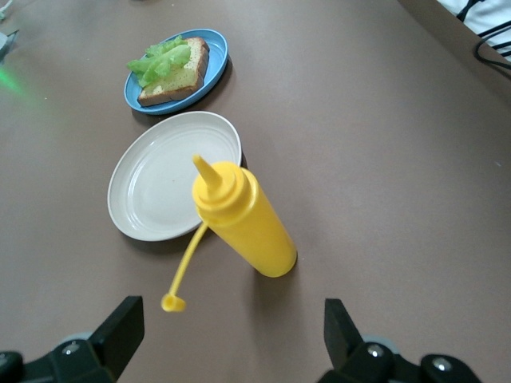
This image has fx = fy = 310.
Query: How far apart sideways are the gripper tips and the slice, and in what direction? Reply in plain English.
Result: My estimate is 10.3 cm to the left.
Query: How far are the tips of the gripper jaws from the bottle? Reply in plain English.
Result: 6.2 cm.
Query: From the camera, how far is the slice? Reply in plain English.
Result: Maybe 50.1 cm.
